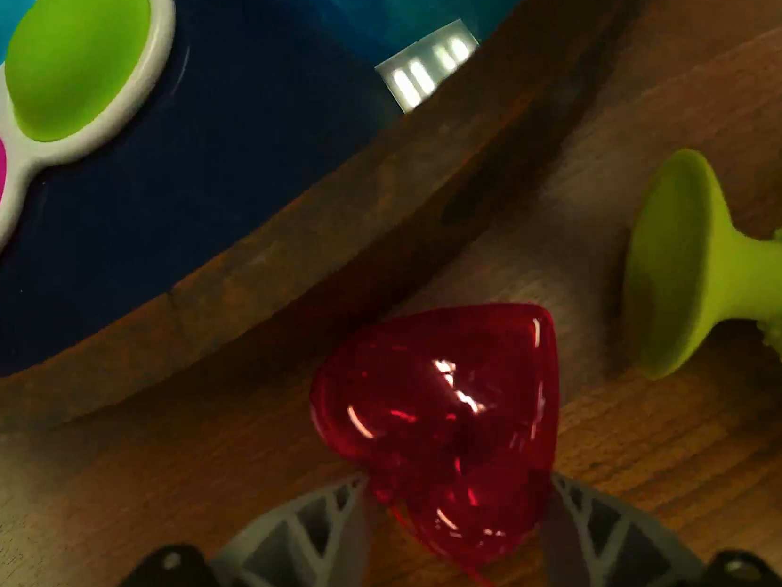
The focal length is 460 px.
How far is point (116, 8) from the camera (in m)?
0.110
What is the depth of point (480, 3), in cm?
11.7
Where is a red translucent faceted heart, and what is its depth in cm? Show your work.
Position in the image: (441, 402)
Edges: (427, 312), (449, 559)
Apparent size = sqrt((449 - 427)**2 + (559 - 312)**2) = 248 px
Physical size ~ 6.3 cm
Depth = focal length * physical size / apparent size = 460 * 6.3 / 248 = 11.7 cm
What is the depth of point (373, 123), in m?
0.118
